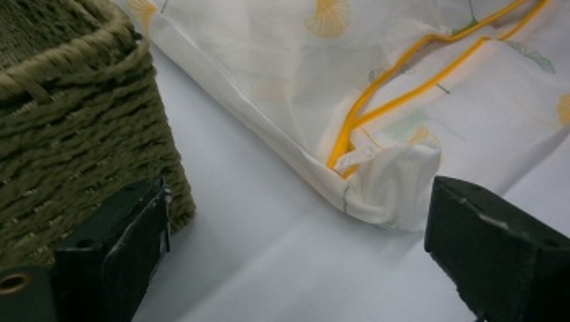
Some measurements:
pixel of the pillowcase ... (379, 196)
